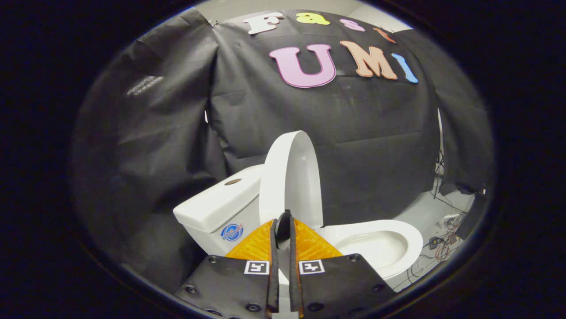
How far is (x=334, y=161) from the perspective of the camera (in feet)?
2.236

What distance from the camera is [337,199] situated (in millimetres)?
727

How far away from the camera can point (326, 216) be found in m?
0.756

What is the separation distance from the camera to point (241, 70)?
23.25 inches

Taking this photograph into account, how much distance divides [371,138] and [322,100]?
33.0 centimetres

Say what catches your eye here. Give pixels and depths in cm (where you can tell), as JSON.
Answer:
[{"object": "open bowl", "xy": [380, 245], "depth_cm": 34.8}, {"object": "tank", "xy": [216, 206], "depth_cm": 20.9}, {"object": "raised toilet lid", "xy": [289, 177]}]

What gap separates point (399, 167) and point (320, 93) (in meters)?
0.653

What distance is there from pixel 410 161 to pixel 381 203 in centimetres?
36.0

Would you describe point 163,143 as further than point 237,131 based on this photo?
No

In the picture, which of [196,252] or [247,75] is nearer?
[196,252]

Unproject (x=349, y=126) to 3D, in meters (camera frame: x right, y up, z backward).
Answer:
(0.305, 0.220, -0.639)

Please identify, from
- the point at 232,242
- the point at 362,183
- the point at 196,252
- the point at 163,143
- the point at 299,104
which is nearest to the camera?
the point at 232,242

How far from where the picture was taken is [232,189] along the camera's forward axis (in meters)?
0.278

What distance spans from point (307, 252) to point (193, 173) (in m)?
0.427

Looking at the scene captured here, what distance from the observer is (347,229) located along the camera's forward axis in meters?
0.450

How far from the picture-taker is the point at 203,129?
20.42 inches

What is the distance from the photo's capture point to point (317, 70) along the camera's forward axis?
569mm

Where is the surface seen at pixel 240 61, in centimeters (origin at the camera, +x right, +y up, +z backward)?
(-25.9, 66.6, -57.4)
